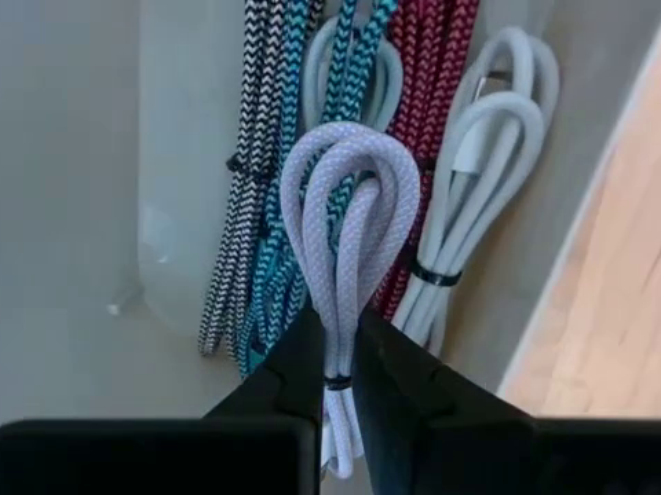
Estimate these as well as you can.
<question>whether point (649,191) is farther from the viewer than point (636,47)
True or false?</question>
<answer>True.</answer>
<question>whether point (101,343) is farther from the viewer than point (490,428)
True or false?</question>
<answer>True.</answer>
<question>whether point (254,355) is farther from the viewer than point (3,274)
True or false?</question>
<answer>True.</answer>
